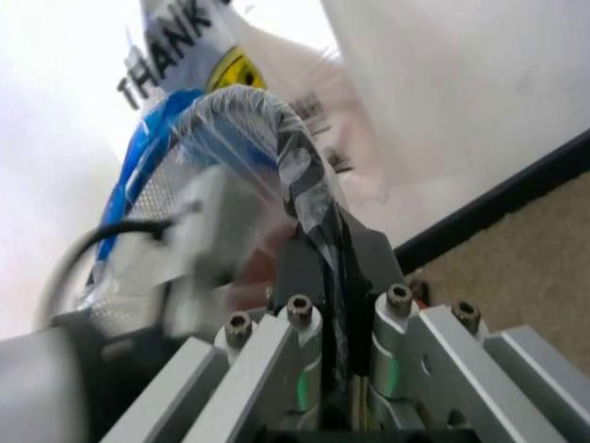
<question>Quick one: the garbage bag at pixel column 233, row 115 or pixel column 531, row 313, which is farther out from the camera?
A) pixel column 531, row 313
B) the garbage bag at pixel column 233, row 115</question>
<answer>A)</answer>
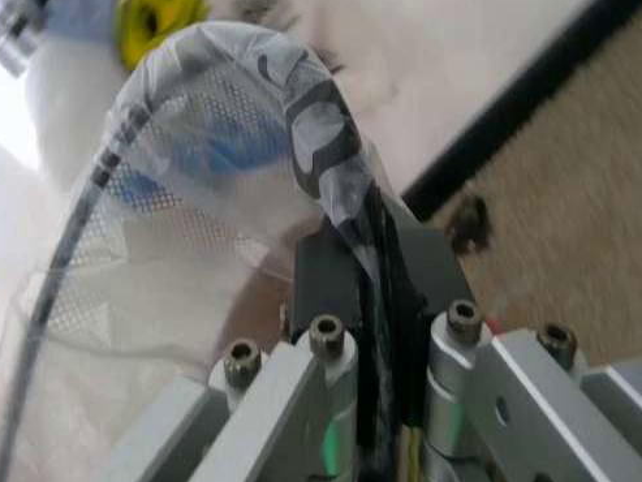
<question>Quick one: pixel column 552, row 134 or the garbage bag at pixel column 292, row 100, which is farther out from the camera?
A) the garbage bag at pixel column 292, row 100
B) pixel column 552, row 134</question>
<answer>B)</answer>
